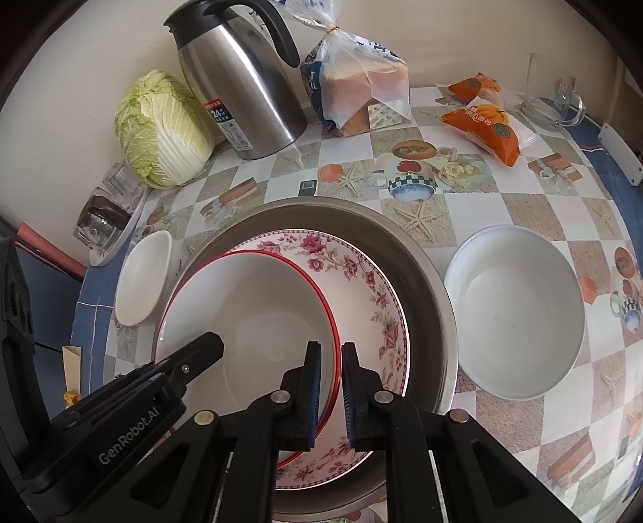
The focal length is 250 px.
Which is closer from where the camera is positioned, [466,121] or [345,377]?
[345,377]

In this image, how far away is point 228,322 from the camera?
0.525 ft

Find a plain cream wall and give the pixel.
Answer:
[461, 36]

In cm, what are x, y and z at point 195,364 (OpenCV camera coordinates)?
(-7.5, 4.6, 12.2)

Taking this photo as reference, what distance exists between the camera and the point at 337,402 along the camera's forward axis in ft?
0.46

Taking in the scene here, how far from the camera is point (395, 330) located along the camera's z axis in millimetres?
134

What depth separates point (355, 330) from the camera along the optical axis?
0.523 ft

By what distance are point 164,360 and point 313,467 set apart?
10.6cm

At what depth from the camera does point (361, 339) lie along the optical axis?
0.16 m

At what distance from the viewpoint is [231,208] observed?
0.29 metres

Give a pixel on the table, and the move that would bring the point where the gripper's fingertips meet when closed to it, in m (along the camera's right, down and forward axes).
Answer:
(518, 209), offset (0.193, -0.111, 0.055)

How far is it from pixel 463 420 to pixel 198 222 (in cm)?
35.2

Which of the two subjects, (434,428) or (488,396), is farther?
(488,396)

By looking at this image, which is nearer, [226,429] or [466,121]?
[226,429]

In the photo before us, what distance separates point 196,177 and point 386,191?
0.33 meters

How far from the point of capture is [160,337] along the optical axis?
0.12 m

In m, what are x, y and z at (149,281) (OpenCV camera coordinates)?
(-0.233, -0.003, 0.266)

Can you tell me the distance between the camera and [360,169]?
254mm

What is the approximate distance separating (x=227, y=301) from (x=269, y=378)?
0.06 m
